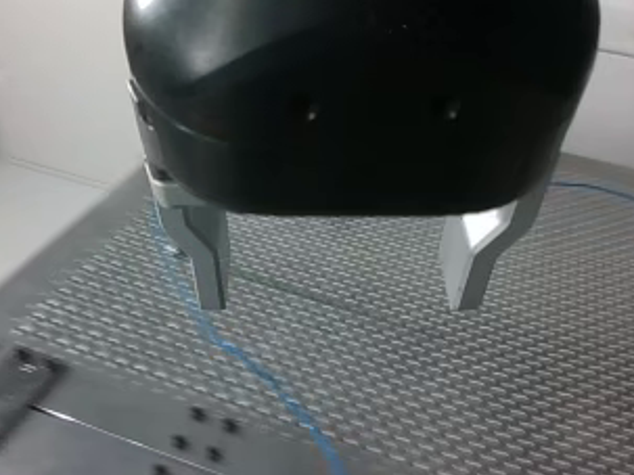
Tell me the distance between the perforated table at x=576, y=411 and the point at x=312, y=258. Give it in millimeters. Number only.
307
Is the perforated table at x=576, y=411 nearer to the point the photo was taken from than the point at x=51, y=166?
Yes
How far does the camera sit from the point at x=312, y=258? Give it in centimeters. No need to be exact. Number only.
72
